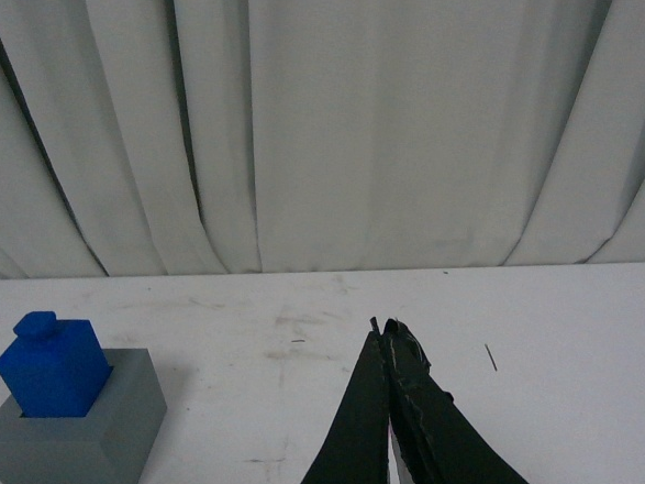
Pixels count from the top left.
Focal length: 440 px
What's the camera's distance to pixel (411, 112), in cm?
About 46.6 cm from the camera.
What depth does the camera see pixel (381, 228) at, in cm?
It's roughly 56.5 cm from the lens.
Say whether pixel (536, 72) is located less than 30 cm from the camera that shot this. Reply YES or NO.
NO.
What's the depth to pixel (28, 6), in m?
It's about 0.404 m away.
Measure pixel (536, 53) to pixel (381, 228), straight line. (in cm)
About 25.7 cm apart.
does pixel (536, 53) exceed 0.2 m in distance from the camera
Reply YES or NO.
YES.
